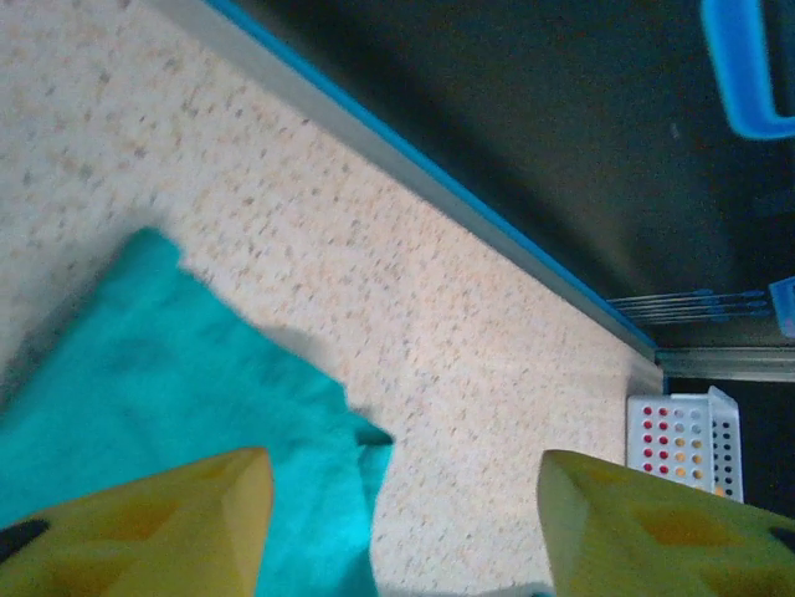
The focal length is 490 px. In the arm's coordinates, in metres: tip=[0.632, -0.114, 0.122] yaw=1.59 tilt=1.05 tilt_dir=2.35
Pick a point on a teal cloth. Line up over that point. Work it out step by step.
Teal cloth: pixel (158, 382)
Going straight down, the gripper lands at: (160, 435)
Gap right in the picture: about -0.002 m
Gap up in the picture: about 0.017 m
Picture right, in the arm's axes = (cos(yaw), sin(yaw)) = (cos(1.59), sin(1.59)) = (-0.019, 1.000)
Picture up, in the arm's axes = (-sin(yaw), cos(yaw)) = (-1.000, -0.019)
Move = gap right * picture right + gap up * picture up = -0.002 * (-0.019, 1.000) + 0.017 * (-1.000, -0.019) = (-0.017, -0.002) m
New position = tip + move = (0.632, -0.114) + (-0.017, -0.002) = (0.615, -0.116) m
Distance to move = sqrt((-0.017)^2 + (-0.002)^2) = 0.017 m
Already lined up (within 0.02 m)? 0.017 < 0.02, so yes
